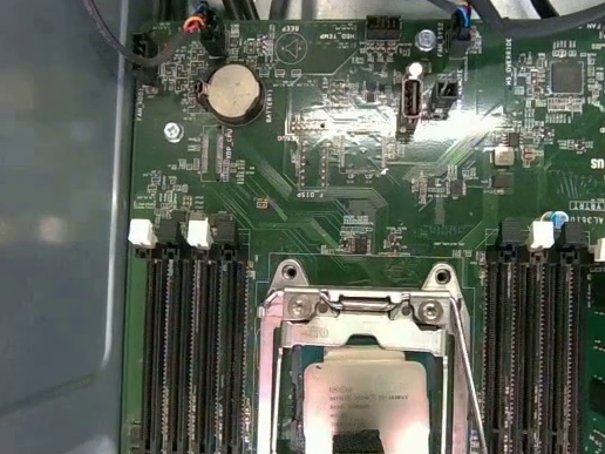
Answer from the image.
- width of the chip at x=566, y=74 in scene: 0.012 meters
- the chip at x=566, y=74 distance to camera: 0.169 meters
